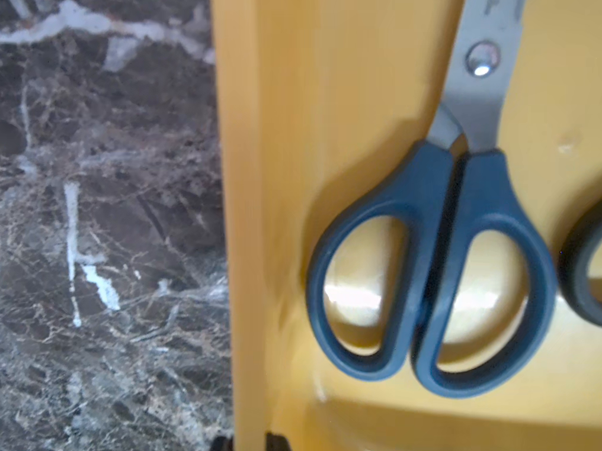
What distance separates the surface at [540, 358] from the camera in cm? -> 14.4
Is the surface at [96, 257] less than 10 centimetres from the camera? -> No
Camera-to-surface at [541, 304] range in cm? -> 13.0
